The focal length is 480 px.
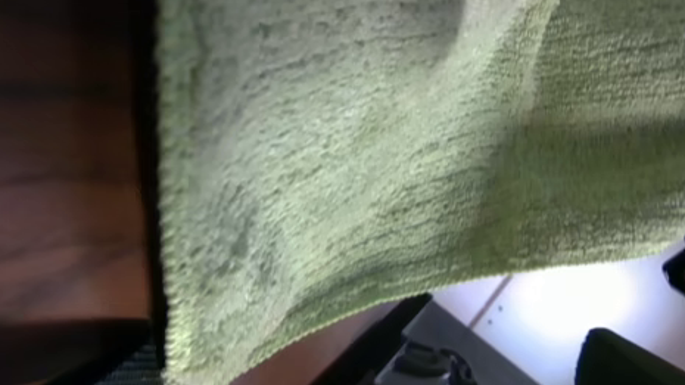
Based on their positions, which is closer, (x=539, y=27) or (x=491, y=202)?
(x=539, y=27)

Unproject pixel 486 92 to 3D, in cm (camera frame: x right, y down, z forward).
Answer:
(4.5, -3.1, 14.8)

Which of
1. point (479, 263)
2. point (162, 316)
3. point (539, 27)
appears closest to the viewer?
point (162, 316)

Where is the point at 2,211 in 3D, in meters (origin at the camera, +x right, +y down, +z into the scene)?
(-0.037, 0.002, 0.053)

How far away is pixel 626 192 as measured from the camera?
0.512 feet

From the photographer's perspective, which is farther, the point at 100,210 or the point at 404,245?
the point at 404,245

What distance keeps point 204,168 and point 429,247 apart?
107 millimetres

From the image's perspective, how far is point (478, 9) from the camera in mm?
110

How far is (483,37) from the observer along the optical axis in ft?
0.405

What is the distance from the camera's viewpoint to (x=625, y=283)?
107.02 inches

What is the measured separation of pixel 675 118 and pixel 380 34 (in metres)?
0.123

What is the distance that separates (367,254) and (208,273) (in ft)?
0.238

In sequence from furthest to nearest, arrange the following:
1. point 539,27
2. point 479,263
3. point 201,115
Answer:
point 479,263 → point 539,27 → point 201,115

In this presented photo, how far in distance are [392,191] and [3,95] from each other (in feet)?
0.362

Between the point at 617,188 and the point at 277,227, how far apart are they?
0.119 meters

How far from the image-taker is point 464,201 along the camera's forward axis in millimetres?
163

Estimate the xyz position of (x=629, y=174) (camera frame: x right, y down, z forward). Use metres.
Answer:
(0.097, -0.006, 0.158)

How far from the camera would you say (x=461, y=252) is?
167 mm

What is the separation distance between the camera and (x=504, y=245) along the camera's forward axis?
16.5cm

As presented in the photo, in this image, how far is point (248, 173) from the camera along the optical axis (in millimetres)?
82

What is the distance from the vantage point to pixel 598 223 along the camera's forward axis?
15.5 cm

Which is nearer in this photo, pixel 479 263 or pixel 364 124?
pixel 364 124

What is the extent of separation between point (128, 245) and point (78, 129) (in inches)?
1.00
